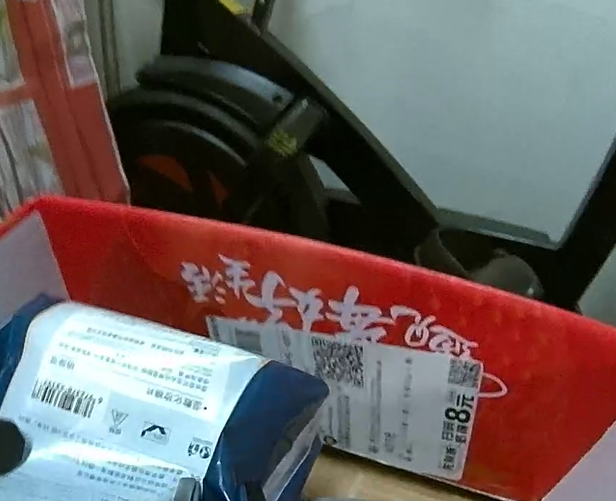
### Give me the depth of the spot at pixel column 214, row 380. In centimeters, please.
16.0 centimeters

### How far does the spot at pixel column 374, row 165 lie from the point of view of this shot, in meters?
0.694 meters

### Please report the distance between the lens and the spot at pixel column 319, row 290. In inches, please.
8.8 inches

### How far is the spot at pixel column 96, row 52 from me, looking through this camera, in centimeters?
94.6 centimeters

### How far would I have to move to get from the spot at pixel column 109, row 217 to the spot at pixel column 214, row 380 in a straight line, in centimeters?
12.1 centimeters

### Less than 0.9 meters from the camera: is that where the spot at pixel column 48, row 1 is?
yes

